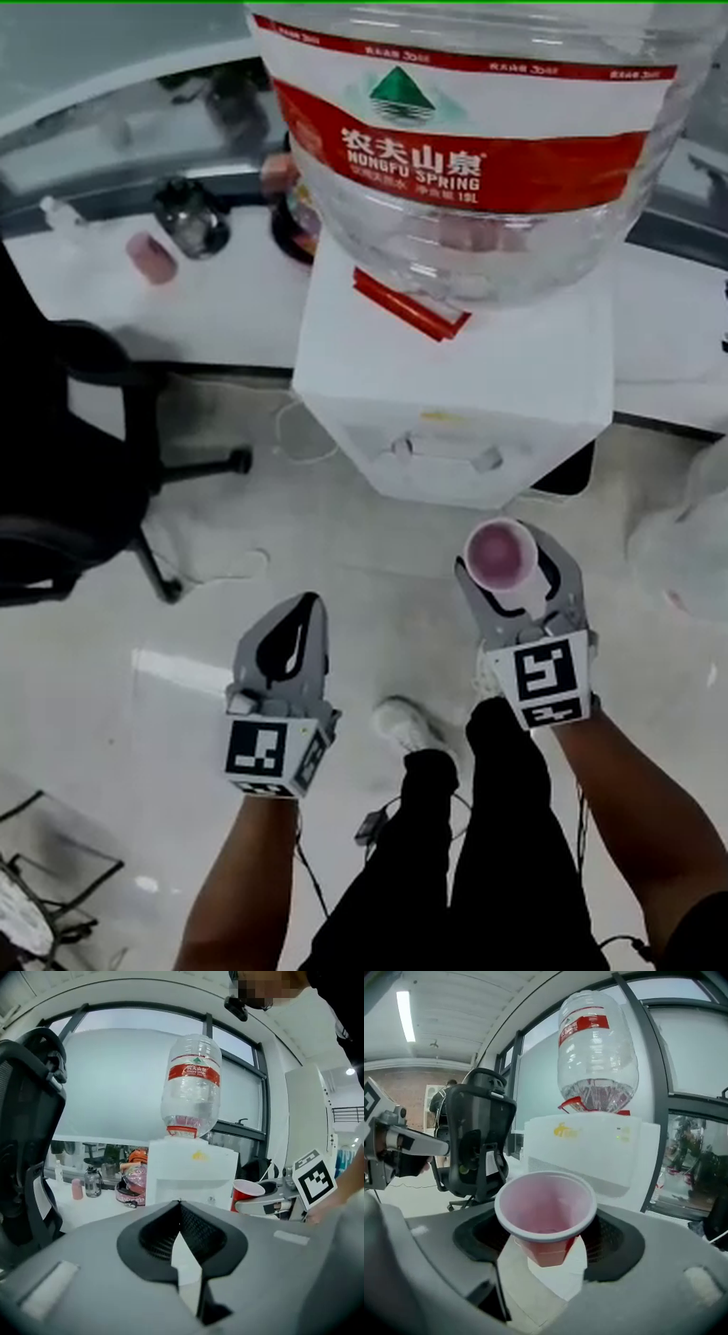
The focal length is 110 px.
<question>Please tell me the depth of the dispenser at (x=190, y=1174) as seen from the camera. Use a full sentence.</question>
<answer>Seen from the camera, the dispenser at (x=190, y=1174) lies at a depth of 29.9 cm.</answer>
<question>What's the distance to the spot at pixel (x=195, y=1232) from the camera position? Tell me briefly.</question>
<answer>The spot at pixel (x=195, y=1232) sits 8.3 cm from the camera.</answer>
<question>Camera distance of the spot at pixel (x=146, y=1055)? Use a full sentence.</question>
<answer>Looking through the camera, the spot at pixel (x=146, y=1055) is about 74.2 cm away.</answer>
<question>Which is nearest the camera out of the spot at pixel (x=193, y=1086) and the cup at (x=245, y=1195)? Use a full sentence.</question>
<answer>Of the spot at pixel (x=193, y=1086) and the cup at (x=245, y=1195), the one in front from the camera's view is the cup at (x=245, y=1195).</answer>
